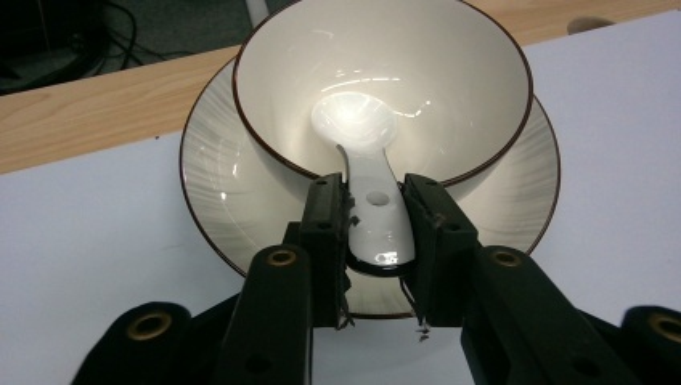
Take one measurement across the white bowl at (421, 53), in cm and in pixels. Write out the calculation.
Actual size ≈ 10.8 cm
Edges: (235, 92), (532, 92)
Size in pixels = 532 - 235 = 297 px
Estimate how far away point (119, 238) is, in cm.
17.6
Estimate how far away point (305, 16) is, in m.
0.159
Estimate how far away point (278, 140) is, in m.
0.160
